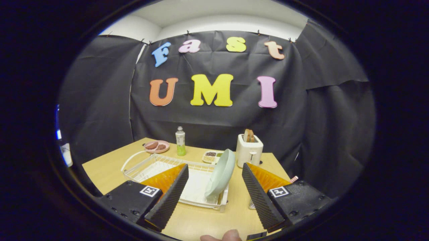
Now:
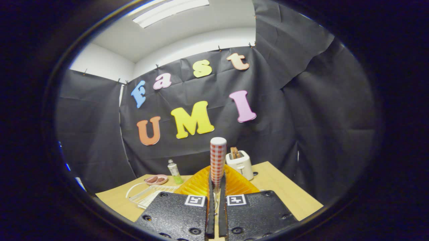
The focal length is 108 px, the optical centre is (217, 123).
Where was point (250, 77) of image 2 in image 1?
[282, 68]
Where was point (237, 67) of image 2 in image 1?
[272, 55]
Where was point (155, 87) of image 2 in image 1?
[180, 50]
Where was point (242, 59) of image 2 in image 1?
[279, 49]
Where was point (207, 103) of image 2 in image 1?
[233, 78]
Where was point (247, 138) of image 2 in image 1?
[261, 124]
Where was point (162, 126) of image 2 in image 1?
[178, 89]
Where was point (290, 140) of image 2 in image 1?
[295, 139]
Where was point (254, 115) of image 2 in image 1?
[275, 104]
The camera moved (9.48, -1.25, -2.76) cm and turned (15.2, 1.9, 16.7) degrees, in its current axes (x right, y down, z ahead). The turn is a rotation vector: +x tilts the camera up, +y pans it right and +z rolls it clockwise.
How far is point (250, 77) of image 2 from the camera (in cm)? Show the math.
Same point in image 1: (282, 68)
Lens distortion: too large to triangulate
Estimated depth ≈ 90.4 cm
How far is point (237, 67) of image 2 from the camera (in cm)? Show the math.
Same point in image 1: (272, 55)
Lens distortion: too large to triangulate
Estimated depth ≈ 94.4 cm
